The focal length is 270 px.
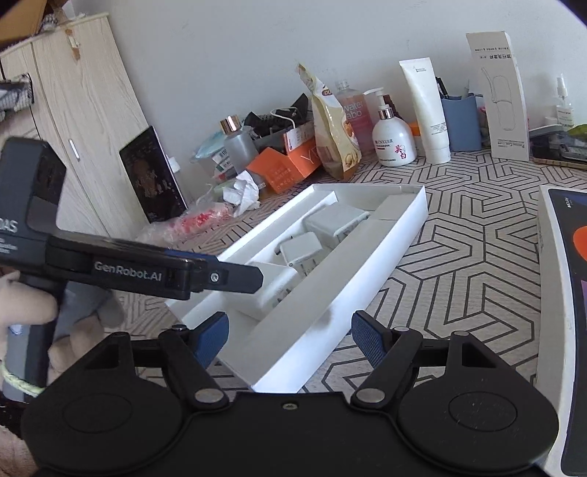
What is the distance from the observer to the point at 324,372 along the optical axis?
7.28 inches

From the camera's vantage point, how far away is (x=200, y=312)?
258 mm

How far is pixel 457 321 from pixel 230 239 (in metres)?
0.369

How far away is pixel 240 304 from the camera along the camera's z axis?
257 millimetres

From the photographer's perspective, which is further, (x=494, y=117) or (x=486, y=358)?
(x=494, y=117)

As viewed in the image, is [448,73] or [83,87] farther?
[83,87]

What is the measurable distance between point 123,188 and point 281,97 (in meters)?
0.738

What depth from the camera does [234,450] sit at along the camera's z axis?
0.135 feet

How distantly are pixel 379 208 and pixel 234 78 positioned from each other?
0.642 meters

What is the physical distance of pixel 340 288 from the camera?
202 mm

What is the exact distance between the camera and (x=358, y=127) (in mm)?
511

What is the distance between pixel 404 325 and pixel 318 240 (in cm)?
13.7

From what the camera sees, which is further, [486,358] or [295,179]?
[295,179]

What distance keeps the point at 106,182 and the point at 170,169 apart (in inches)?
22.30

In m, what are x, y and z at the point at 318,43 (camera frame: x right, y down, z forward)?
(0.068, -0.489, 0.490)

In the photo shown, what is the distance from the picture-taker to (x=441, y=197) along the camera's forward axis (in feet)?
1.037

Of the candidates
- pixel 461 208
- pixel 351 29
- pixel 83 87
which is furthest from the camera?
pixel 83 87

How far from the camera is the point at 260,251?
0.306m

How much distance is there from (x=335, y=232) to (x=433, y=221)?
118 mm

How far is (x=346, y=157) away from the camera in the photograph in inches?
17.35

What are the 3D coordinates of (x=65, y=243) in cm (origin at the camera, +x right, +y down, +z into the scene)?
(-10.8, -0.6, 9.9)

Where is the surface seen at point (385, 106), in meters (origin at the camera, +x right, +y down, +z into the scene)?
(0.175, -0.270, 0.422)

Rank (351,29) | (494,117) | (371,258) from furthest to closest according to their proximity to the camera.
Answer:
(351,29), (494,117), (371,258)
